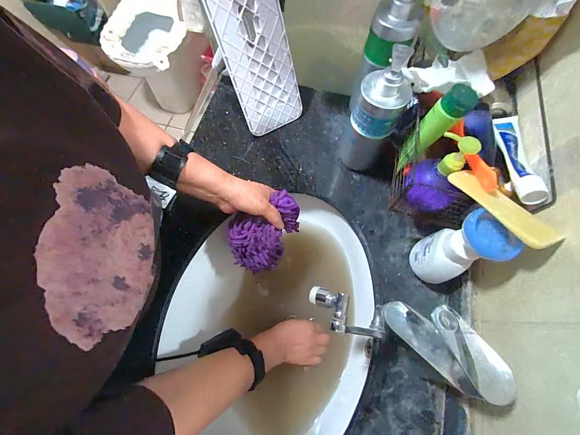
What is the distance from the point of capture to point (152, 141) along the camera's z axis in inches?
13.83

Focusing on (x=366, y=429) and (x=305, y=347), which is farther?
(x=305, y=347)

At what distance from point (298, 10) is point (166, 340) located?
143.1 centimetres

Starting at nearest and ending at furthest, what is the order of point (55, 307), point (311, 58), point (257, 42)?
point (55, 307)
point (257, 42)
point (311, 58)

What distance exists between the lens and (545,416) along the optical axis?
25.9cm

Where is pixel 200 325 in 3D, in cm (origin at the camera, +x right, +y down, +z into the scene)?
(-17.0, 20.6, 50.3)

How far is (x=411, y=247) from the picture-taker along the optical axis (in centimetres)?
48.1

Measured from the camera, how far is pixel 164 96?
1385 mm

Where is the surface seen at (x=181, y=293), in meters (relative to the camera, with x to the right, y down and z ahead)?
(-0.201, 0.141, 0.492)

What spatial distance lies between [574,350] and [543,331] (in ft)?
0.105

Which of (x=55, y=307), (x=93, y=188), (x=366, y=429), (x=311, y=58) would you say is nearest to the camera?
(x=55, y=307)

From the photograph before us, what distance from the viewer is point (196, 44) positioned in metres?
1.177

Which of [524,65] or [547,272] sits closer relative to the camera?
[547,272]

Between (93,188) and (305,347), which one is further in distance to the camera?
(305,347)

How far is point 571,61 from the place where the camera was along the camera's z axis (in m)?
0.342

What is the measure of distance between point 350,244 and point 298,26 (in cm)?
117.8

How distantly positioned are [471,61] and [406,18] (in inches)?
5.02

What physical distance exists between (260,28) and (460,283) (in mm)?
544

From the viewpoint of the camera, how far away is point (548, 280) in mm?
294

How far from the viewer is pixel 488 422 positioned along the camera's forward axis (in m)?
0.326

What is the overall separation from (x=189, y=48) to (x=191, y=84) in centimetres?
21.1

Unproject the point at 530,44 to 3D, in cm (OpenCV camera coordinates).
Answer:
(35.7, -25.7, 39.2)

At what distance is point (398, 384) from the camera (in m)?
0.403
